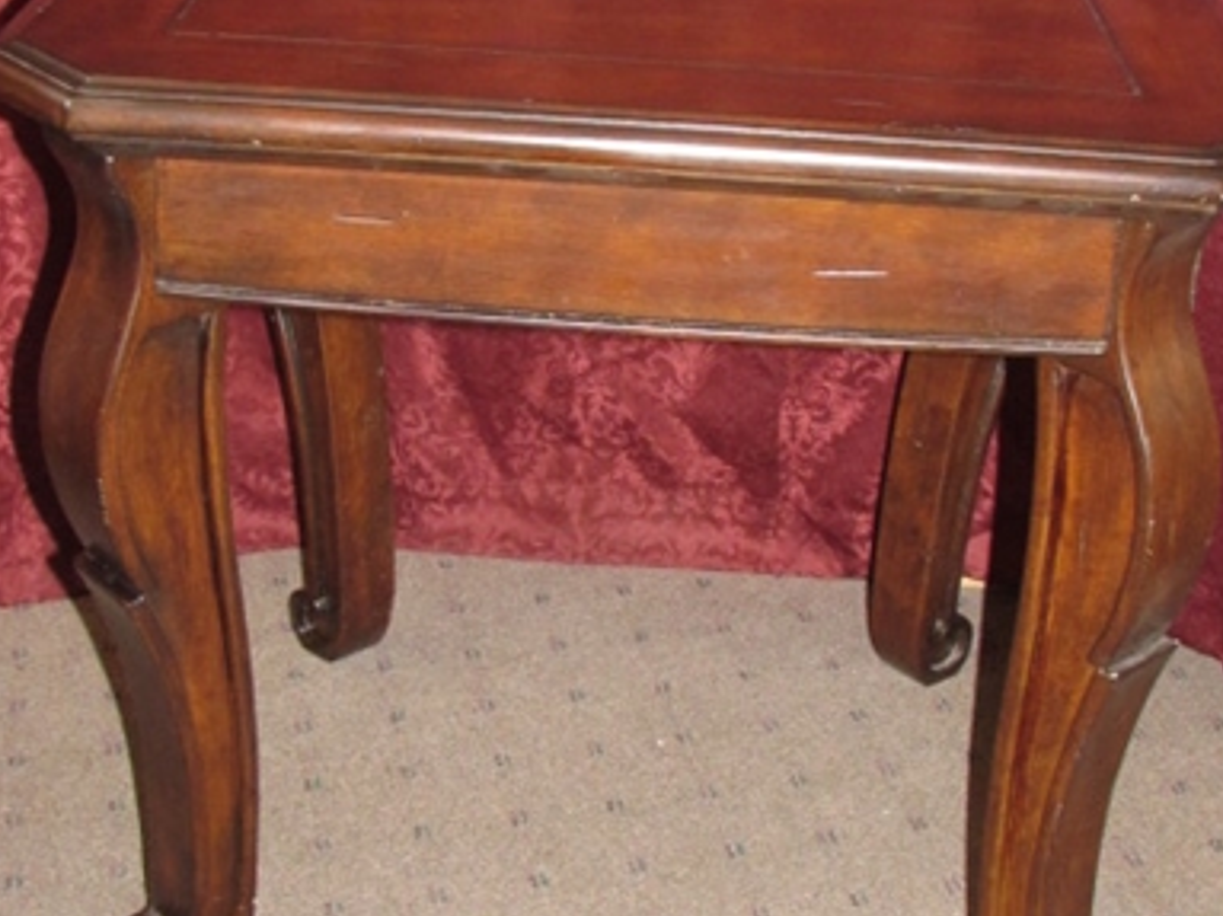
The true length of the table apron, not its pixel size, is 0.49m.
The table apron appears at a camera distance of 1.66m.
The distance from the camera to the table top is 1.73m.
